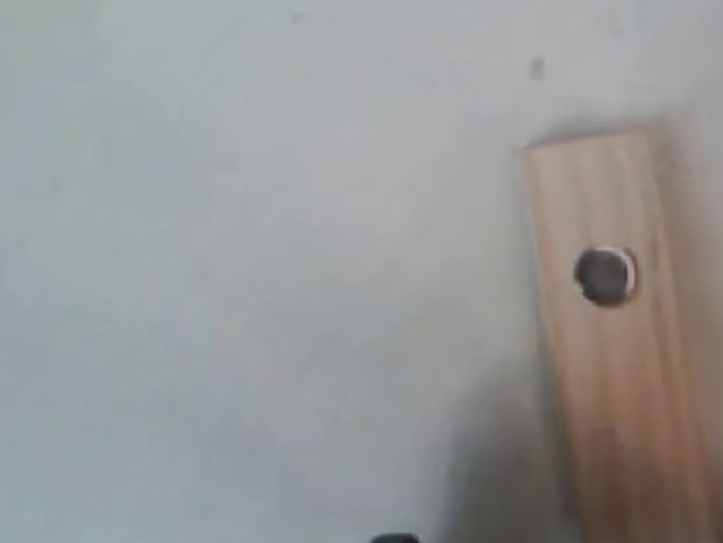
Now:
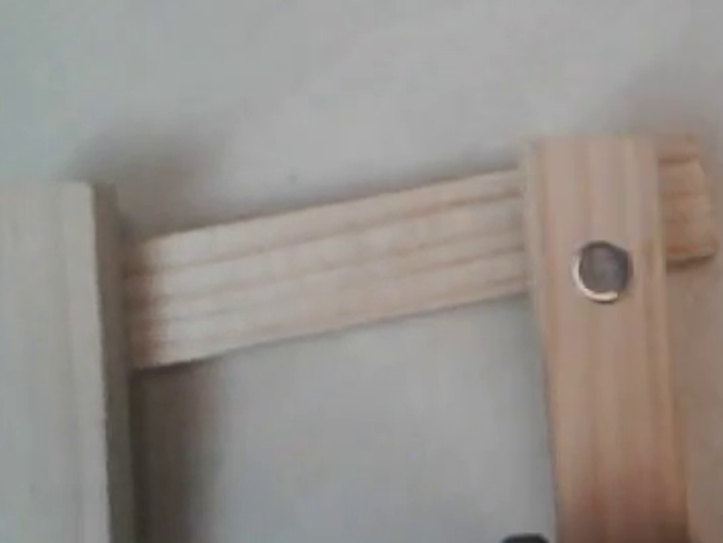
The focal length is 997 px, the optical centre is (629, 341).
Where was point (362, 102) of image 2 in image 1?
out of view
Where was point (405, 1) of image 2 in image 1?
out of view
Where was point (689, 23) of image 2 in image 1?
out of view
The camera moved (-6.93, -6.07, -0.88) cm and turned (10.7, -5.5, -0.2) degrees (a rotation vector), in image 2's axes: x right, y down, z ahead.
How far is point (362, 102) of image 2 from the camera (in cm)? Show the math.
In image 1: out of view, so can't triangulate
Depth ~ 15.0 cm
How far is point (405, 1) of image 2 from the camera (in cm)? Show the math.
In image 1: out of view, so can't triangulate
Depth ~ 15.2 cm
